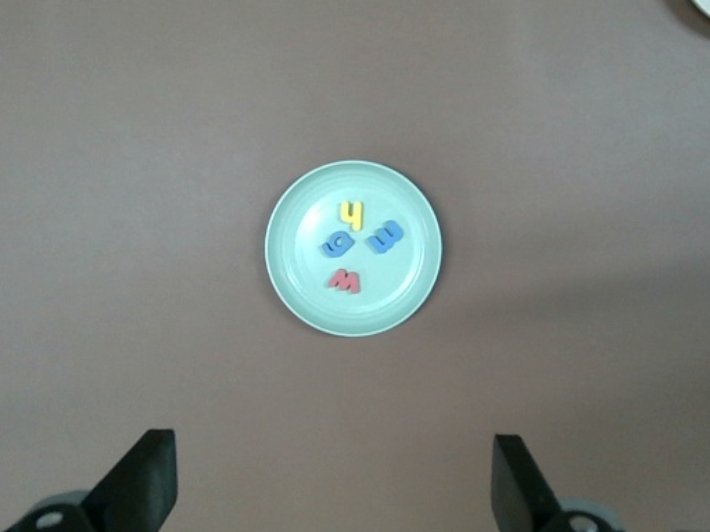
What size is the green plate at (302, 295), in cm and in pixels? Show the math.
Physical size ≈ 20.1 cm
Opposite edges: (264, 248), (441, 248)
Size in the image = 441 - 264 = 177 px
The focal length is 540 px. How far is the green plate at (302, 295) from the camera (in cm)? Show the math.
Depth = focal length · physical size / size in the image = 540 · 20.1 / 177 = 61.3 cm
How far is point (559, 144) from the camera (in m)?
0.629
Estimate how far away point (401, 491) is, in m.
0.664
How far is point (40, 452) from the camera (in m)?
0.651
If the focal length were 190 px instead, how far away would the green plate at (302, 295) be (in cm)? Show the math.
Depth = focal length · physical size / size in the image = 190 · 20.1 / 177 = 21.6 cm
